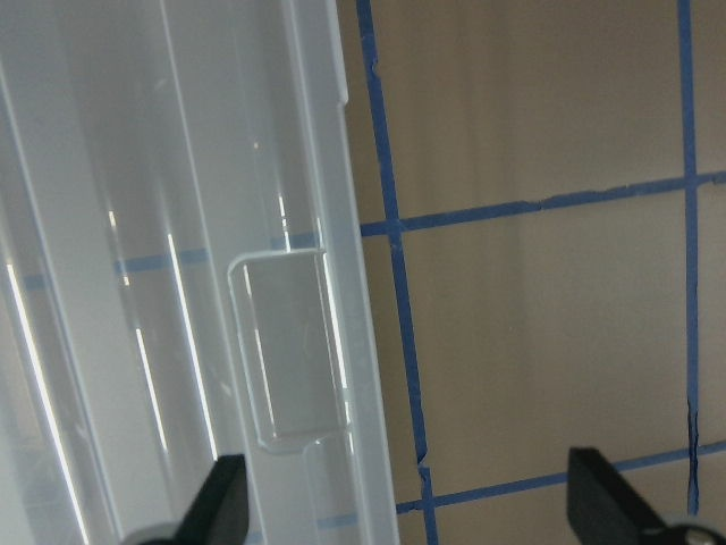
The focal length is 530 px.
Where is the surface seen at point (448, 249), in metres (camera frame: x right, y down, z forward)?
(0.065, -0.018, 0.412)

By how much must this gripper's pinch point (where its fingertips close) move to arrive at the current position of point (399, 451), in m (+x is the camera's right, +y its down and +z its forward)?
(0.017, 0.093, 0.285)

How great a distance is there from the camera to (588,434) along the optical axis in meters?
0.459

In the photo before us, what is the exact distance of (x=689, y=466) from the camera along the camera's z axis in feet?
1.560

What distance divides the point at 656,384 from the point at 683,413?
0.137 ft

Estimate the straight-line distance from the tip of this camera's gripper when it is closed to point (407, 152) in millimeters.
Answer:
277

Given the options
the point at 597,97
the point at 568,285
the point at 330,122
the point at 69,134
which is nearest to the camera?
the point at 330,122

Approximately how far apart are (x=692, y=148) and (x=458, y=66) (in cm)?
19.9

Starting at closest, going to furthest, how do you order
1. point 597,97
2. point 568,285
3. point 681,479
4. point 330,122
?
point 330,122
point 597,97
point 568,285
point 681,479

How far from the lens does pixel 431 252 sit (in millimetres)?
411

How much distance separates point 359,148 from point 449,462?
0.896ft

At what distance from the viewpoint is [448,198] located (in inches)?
15.90

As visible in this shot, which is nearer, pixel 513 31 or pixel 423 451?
pixel 513 31

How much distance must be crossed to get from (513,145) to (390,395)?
0.720 feet

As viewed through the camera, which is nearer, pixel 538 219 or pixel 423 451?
pixel 538 219

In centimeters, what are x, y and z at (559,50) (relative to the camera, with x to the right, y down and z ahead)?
(14.3, -16.4, 38.9)

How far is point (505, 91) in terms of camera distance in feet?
1.283

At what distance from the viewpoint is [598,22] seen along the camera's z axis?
1.270ft

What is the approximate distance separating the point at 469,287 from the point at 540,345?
80mm

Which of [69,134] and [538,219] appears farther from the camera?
[538,219]

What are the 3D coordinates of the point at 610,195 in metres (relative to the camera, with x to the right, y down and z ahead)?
(0.193, -0.060, 0.416)

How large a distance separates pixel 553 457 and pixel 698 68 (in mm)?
335

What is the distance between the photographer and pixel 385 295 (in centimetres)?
41.5

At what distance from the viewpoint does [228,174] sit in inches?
15.04

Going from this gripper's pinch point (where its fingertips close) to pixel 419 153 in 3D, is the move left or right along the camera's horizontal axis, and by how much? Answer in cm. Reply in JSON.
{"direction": "right", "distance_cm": 2.8}

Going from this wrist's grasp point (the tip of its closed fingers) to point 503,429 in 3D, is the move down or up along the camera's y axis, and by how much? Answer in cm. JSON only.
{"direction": "down", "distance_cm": 7.6}

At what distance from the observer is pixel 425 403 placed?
43.8cm
